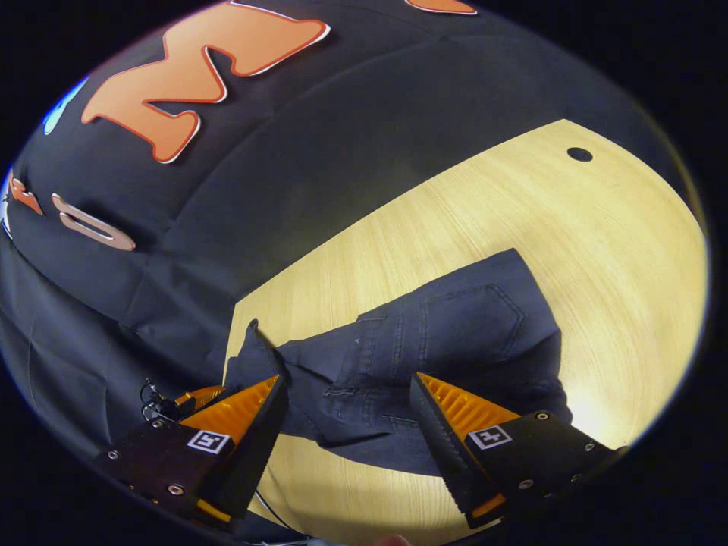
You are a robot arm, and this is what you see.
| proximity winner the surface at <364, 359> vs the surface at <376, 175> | The surface at <364, 359>. |
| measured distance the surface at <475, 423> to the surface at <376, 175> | 417 millimetres. |
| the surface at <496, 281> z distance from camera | 258 millimetres. |
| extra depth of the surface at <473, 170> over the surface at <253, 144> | 113 millimetres. |
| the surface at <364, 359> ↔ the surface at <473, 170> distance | 427 millimetres. |
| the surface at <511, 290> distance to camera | 242 millimetres. |
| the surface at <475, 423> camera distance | 78 millimetres. |
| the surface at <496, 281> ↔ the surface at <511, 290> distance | 23 millimetres. |
